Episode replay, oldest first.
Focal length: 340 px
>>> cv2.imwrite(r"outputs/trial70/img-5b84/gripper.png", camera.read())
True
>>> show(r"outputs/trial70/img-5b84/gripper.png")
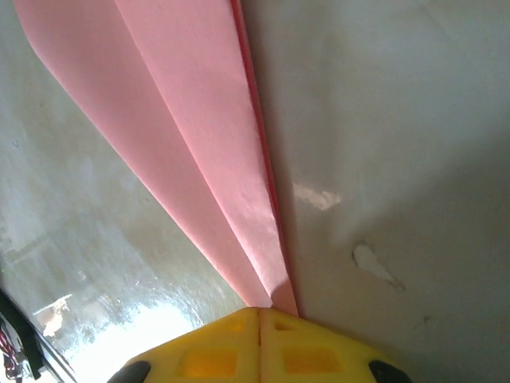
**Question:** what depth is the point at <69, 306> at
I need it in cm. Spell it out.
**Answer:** twenty-one centimetres

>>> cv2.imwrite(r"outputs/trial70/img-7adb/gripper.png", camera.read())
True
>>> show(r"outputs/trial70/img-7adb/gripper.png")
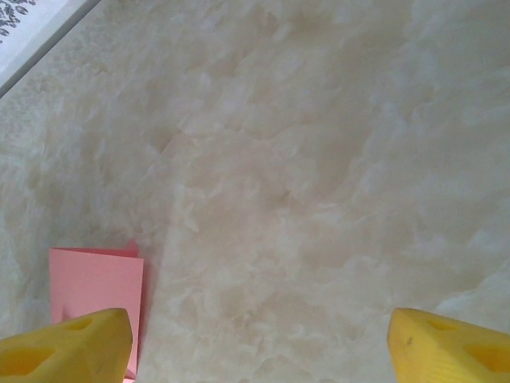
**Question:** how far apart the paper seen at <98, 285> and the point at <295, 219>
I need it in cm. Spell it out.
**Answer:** nineteen centimetres

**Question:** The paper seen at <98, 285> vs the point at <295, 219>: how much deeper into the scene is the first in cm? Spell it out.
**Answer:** seven centimetres

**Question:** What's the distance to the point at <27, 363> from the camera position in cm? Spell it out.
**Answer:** seven centimetres

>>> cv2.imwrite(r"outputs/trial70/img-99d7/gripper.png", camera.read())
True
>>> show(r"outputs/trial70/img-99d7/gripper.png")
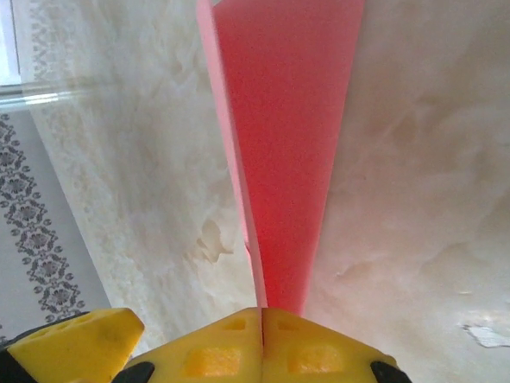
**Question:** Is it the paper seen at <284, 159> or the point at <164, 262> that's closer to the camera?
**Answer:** the paper seen at <284, 159>

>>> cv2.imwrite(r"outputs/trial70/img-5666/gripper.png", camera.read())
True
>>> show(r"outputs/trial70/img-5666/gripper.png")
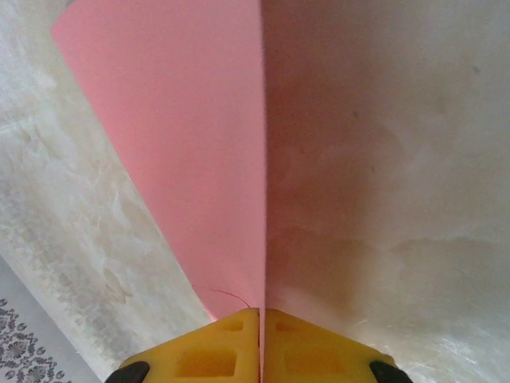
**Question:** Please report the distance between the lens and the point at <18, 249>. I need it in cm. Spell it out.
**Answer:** forty-six centimetres

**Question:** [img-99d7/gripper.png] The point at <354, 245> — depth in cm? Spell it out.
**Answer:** thirteen centimetres

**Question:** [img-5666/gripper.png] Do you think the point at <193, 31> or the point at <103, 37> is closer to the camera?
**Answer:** the point at <193, 31>

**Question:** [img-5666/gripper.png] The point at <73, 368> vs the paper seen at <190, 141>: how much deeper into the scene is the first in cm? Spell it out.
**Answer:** fifty-six centimetres

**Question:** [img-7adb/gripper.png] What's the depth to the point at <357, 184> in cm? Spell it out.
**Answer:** twenty-one centimetres

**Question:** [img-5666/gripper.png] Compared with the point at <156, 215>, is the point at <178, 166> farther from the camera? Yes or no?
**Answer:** no

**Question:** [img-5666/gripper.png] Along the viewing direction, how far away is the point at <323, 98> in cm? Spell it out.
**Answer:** seven centimetres

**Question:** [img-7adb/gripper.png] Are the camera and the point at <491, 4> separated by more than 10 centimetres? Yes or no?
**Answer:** yes

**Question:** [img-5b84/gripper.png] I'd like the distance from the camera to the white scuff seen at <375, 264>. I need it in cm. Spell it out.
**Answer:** seven centimetres

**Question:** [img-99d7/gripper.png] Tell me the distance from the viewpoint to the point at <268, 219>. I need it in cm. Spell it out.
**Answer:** fifteen centimetres

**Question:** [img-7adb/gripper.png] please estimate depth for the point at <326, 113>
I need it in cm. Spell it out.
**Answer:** twenty-three centimetres

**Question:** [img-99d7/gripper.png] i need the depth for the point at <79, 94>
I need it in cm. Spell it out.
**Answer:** thirty-six centimetres

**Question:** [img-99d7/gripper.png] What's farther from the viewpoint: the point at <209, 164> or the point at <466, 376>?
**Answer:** the point at <209, 164>

